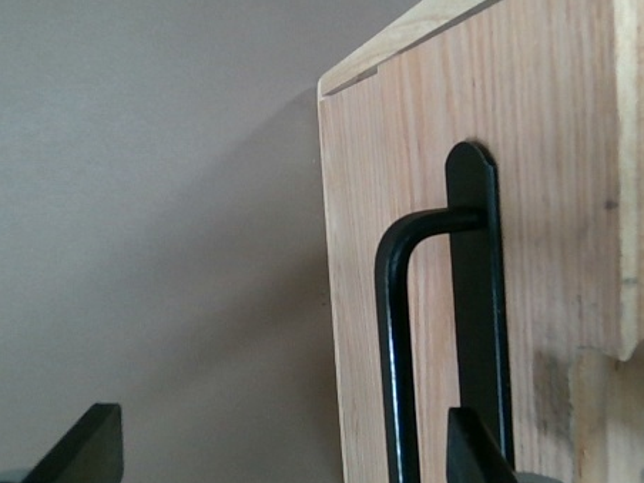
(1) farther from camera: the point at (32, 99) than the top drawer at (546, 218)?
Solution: Yep
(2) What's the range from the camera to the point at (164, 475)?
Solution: 41.0 centimetres
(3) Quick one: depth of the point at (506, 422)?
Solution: 16.5 centimetres
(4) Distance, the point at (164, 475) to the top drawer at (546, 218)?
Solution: 36.6 centimetres
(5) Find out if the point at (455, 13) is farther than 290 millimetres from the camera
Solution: Nope
